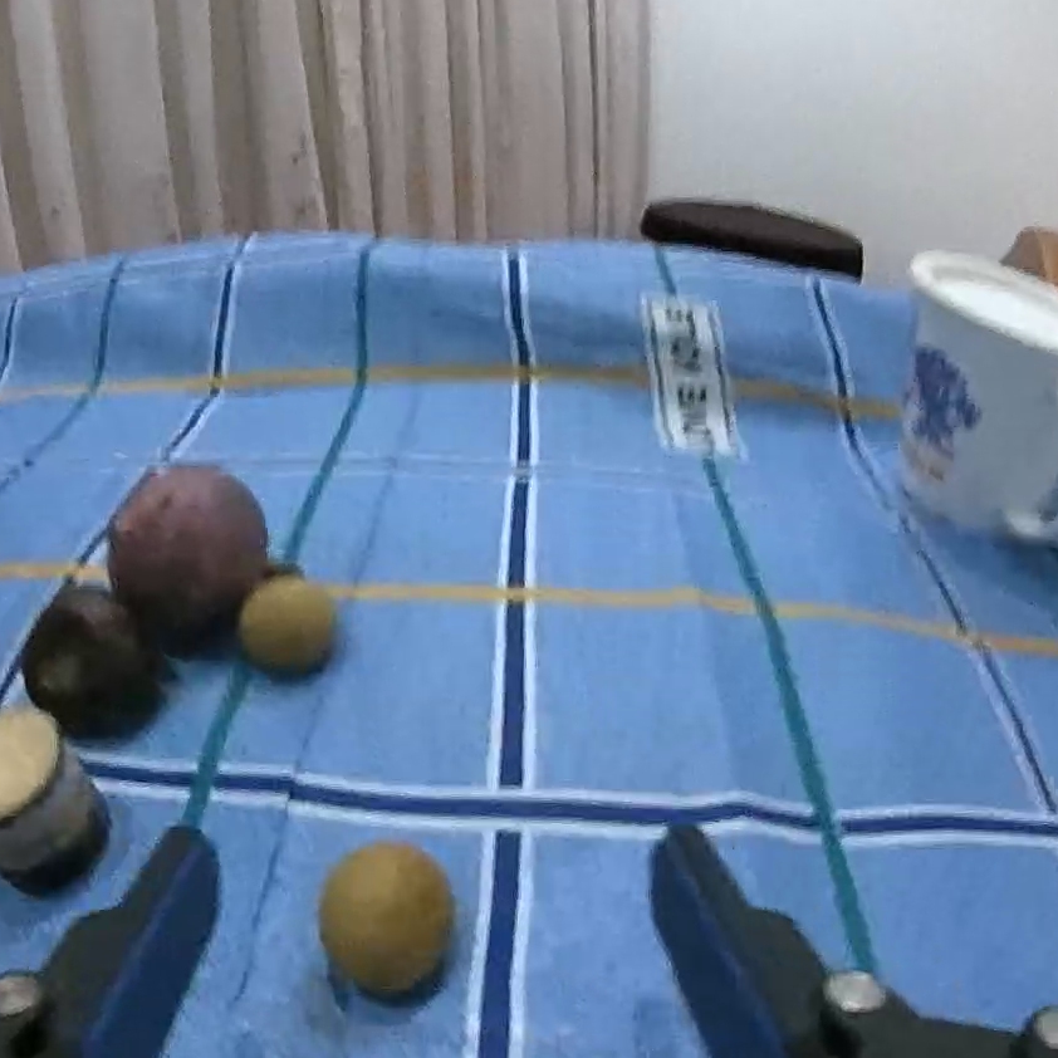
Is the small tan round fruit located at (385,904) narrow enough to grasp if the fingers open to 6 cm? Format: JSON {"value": true}
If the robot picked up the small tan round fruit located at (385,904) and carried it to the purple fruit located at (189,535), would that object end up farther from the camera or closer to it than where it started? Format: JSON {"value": "farther"}
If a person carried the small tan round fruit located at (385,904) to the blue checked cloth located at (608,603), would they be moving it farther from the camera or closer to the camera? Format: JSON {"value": "farther"}
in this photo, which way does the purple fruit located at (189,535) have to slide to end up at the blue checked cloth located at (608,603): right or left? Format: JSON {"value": "right"}
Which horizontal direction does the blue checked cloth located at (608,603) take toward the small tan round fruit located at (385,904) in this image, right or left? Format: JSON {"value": "left"}
